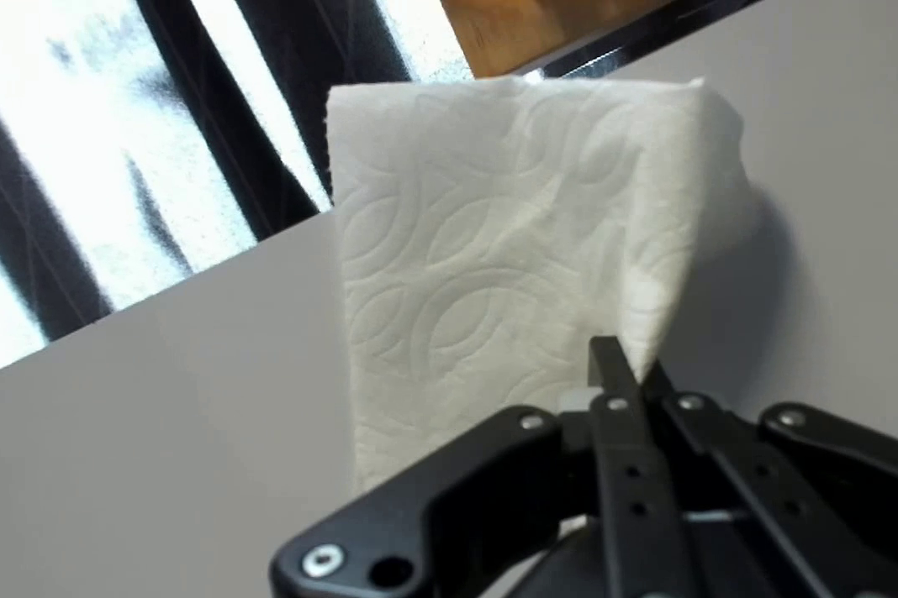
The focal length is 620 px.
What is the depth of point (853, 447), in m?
0.111
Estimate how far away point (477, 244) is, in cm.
16.4
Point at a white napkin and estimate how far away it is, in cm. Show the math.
Pixel: (526, 190)
Opposite edges: (344, 288), (691, 258)
Size in the image = sqrt((691 - 344)^2 + (288 - 258)^2) = 348 px
Physical size ≈ 9.0 cm
Depth = focal length * physical size / size in the image = 620 * 9.0 / 348 = 16.0 cm
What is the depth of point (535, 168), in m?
0.160
